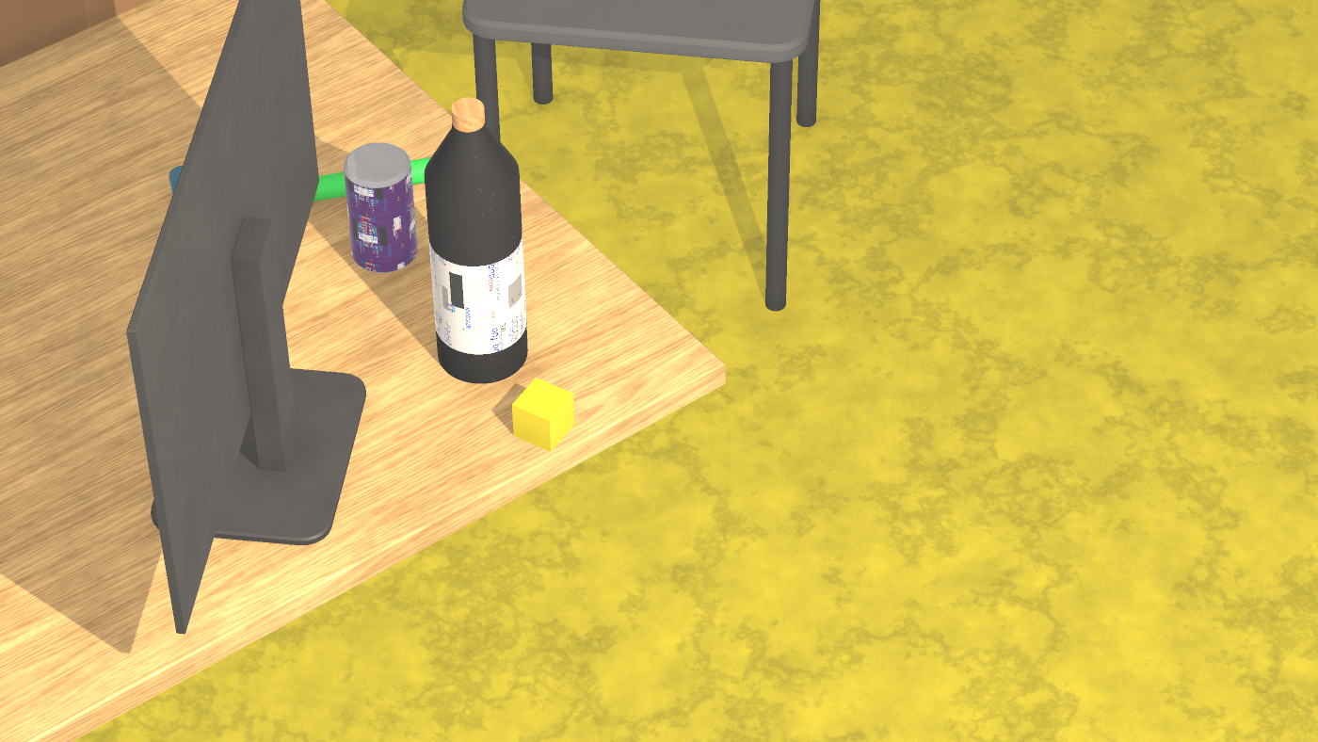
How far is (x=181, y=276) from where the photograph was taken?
2.781 m

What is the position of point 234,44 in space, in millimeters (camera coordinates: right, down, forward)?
(-367, -282, 2904)

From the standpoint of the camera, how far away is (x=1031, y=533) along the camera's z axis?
4.222 meters

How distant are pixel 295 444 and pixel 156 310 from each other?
47.9 cm

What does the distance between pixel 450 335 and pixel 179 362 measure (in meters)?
0.453

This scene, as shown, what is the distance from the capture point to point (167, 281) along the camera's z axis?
8.969ft

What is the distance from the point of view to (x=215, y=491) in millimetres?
2974

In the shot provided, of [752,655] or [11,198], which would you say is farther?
[752,655]

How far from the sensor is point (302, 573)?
3.066 meters

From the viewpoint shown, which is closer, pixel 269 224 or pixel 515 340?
pixel 269 224

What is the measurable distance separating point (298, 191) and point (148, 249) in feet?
0.758

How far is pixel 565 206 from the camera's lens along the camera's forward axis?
4.660 m

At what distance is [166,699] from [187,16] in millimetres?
881

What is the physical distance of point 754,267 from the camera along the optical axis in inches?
179.91

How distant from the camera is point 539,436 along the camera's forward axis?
3167mm

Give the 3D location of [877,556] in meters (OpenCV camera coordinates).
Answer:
(0.274, 0.231, 4.197)

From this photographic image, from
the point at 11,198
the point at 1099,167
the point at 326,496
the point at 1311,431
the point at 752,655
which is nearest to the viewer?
the point at 326,496
